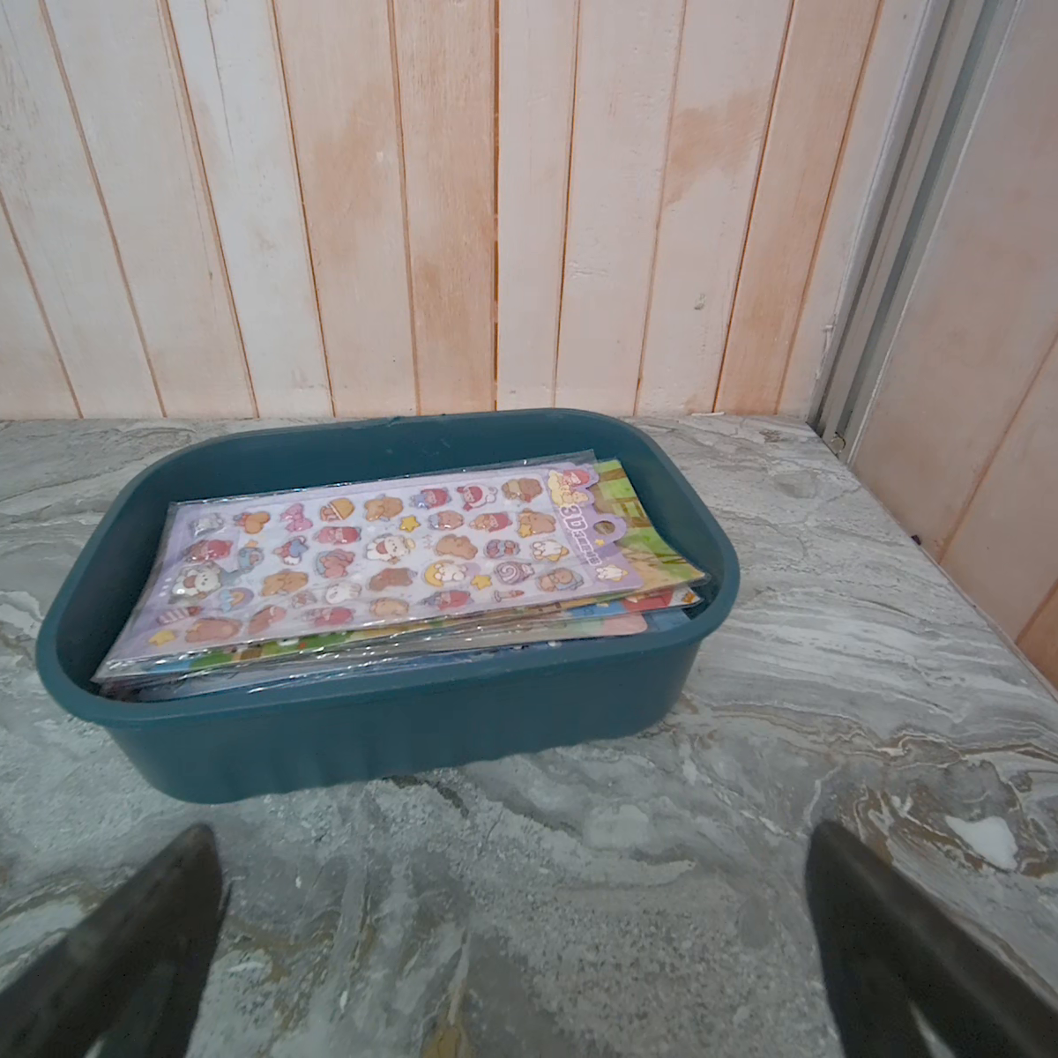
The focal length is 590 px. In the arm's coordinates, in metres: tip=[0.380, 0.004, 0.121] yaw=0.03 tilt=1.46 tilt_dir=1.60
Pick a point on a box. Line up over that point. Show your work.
Box: at (402, 732)
Going straight down, the gripper lands: below the image
Error right in the image ≈ -0.043 m
Error up in the image ≈ 0.089 m
Image right, in the arm's axes = (cos(yaw), sin(yaw)) = (cos(0.03), sin(0.03)) = (1.000, 0.030)
Image up, in the arm's axes = (-sin(yaw), cos(yaw)) = (-0.030, 1.000)
Move = error right * image right + error up * image up = -0.043 * (1.000, 0.030) + 0.089 * (-0.030, 1.000) = (-0.046, 0.088) m
Target = tip + move = (0.380, 0.004) + (-0.046, 0.088) = (0.334, 0.092) m
Distance to move = sqrt((-0.046)^2 + 0.088^2) = 0.099 m
Lined up before the move (within 0.02 m)? 0.099 >= 0.02, so no
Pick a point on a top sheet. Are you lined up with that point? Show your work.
Top sheet: at (347, 569)
Going straight down, the gripper lands: below the image
Error right in the image ≈ -0.074 m
Error up in the image ≈ 0.147 m
Image right, in the arm's axes = (cos(yaw), sin(yaw)) = (cos(0.03), sin(0.03)) = (1.000, 0.030)
Image up, in the arm's axes = (-sin(yaw), cos(yaw)) = (-0.030, 1.000)
Move = error right * image right + error up * image up = -0.074 * (1.000, 0.030) + 0.147 * (-0.030, 1.000) = (-0.078, 0.145) m
Target = tip + move = (0.380, 0.004) + (-0.078, 0.145) = (0.302, 0.149) m
Distance to move = sqrt((-0.078)^2 + 0.145^2) = 0.165 m
Lined up (within 0.02 m)? 0.165 >= 0.02, so no
